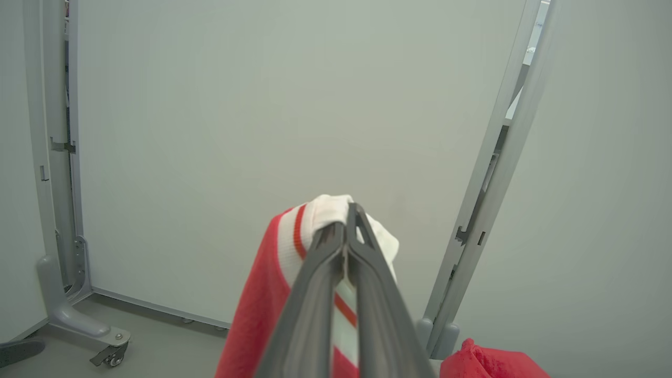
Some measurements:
Query: If I'm looking through this camera, how far away is point (461, 365)?
Result: 0.292m.
Query: Compare the depth of point (201, 69) and point (71, 273); which is closer to the camera?
Result: Point (201, 69).
Query: Give me the range from the camera to point (106, 129).
Result: 0.613m.
Query: What depth does the camera see point (127, 134) at?
Result: 0.612m.
Query: dist point (127, 134) to point (290, 142)?
Result: 0.405m.
